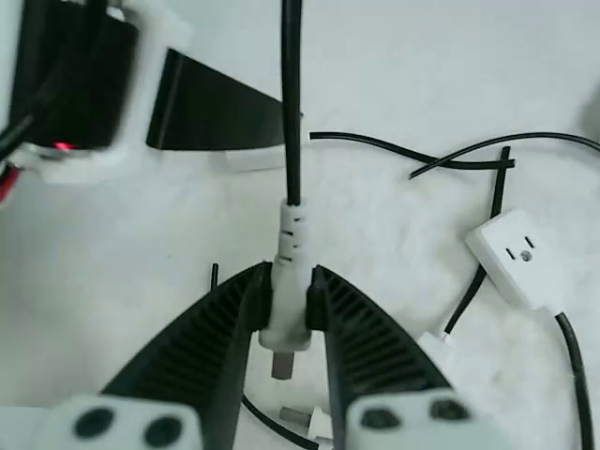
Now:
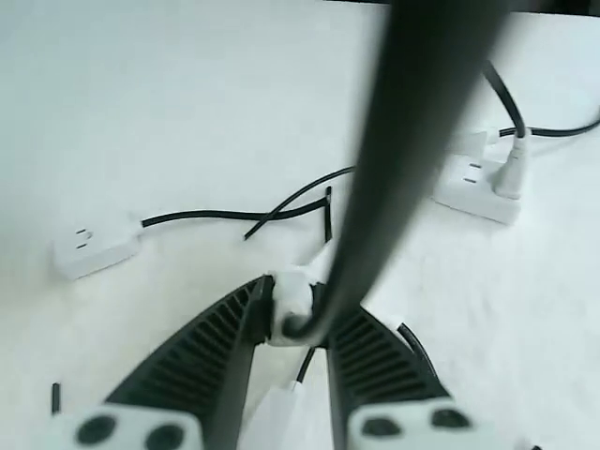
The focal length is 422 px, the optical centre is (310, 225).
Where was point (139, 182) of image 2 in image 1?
[309, 92]
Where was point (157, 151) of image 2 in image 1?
[331, 64]
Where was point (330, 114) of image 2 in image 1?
[526, 69]
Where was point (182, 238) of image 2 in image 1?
[344, 160]
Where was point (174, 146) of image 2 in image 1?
[350, 63]
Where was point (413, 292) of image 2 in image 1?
[579, 282]
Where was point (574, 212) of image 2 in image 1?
out of view
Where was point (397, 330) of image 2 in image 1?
[553, 314]
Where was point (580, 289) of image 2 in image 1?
out of view
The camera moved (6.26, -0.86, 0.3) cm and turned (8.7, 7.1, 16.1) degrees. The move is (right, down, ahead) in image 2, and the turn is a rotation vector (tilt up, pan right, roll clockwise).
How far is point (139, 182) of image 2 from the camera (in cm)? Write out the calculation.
Match in image 1: (309, 92)
Lens distortion: small
Without the rotation = (309, 92) rotated by (-8.7, -7.1, -16.1) degrees = (231, 170)
Disparity in x = 231 - 139 = 92 px
Pixels from centre = 231 - 310 = -79 px
Depth = (focal length × move right - pixels from centre × move ahead) / disparity = (422 × 6.26 - (-79) × 0.3) / 92 = (2641.72 - (-23.7)) / 92 = 2665.42 / 92 = 29.0 cm
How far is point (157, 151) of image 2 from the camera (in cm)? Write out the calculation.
Match in image 1: (331, 64)
Lens distortion: small
Without the rotation = (331, 64) rotated by (-8.7, -7.1, -16.1) degrees = (244, 140)
Disparity in x = 244 - 157 = 87 px
Pixels from centre = 244 - 310 = -66 px
Depth = (focal length × move right - pixels from centre × move ahead) / disparity = (422 × 6.26 - (-66) × 0.3) / 87 = (2641.72 - (-19.8)) / 87 = 2661.52 / 87 = 30.6 cm
